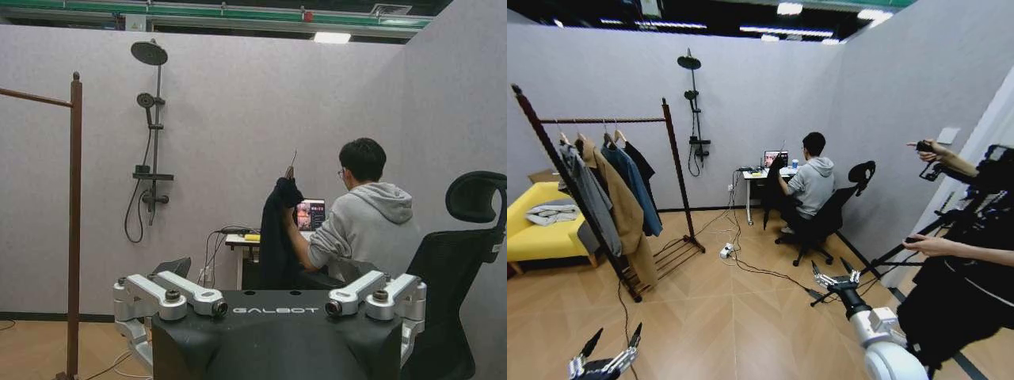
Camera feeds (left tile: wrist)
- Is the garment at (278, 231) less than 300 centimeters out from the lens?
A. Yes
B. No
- A
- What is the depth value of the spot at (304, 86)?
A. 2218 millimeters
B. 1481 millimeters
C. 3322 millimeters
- A
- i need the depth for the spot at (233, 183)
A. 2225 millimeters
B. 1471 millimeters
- A
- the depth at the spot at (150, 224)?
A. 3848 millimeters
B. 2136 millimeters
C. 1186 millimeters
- B
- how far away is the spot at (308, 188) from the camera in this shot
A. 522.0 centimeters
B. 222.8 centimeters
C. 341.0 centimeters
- B
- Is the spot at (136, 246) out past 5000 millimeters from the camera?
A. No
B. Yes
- A
